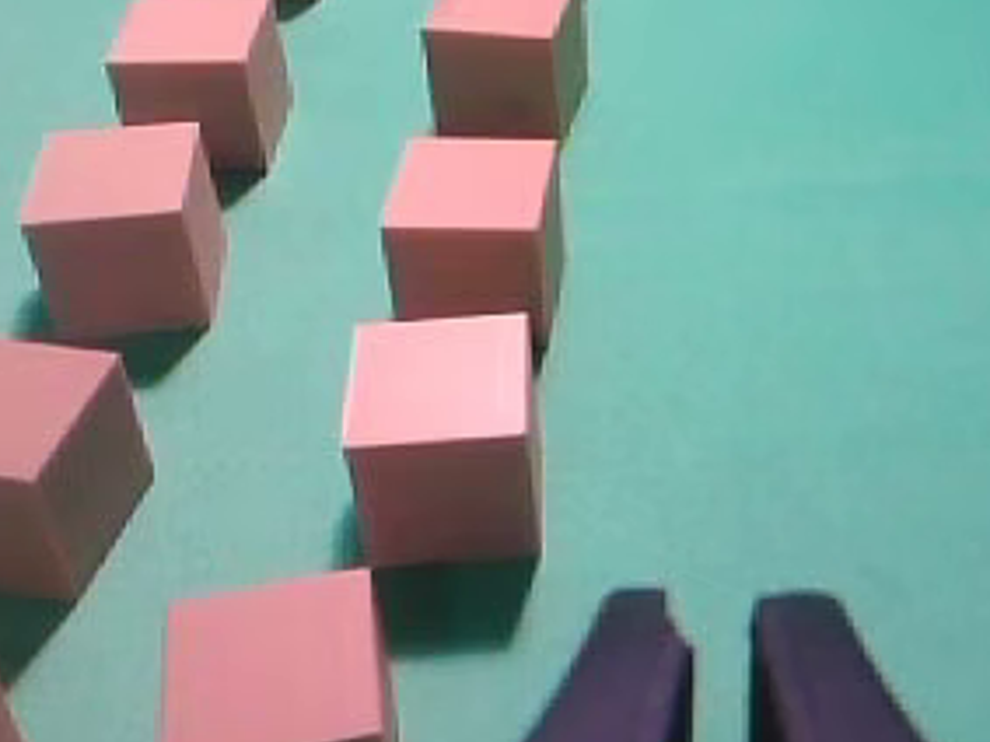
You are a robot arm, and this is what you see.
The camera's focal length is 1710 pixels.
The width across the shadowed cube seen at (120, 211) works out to 36 mm.
